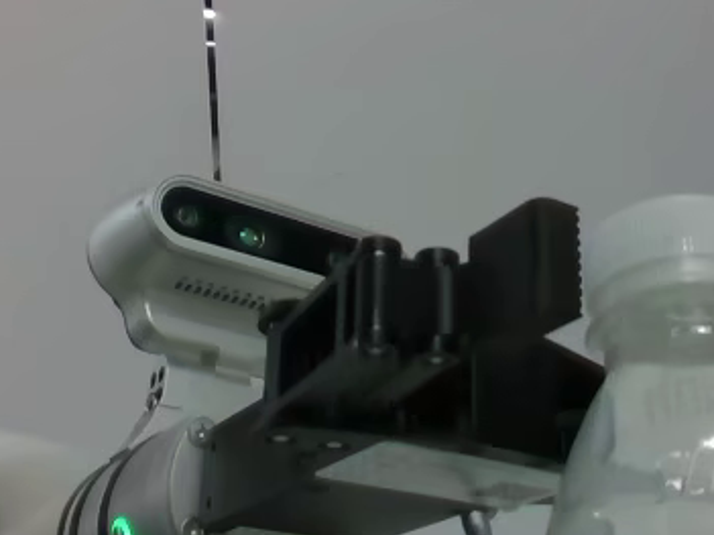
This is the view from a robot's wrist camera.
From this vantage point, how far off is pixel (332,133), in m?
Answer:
I'd estimate 0.766m.
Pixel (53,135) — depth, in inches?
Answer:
About 29.3in from the camera.
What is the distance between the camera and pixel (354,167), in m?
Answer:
Estimated at 0.768m.
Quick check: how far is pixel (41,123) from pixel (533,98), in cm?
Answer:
Around 29.8cm, point to point.
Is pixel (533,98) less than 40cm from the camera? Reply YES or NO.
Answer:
NO
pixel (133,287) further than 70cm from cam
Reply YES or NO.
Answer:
NO
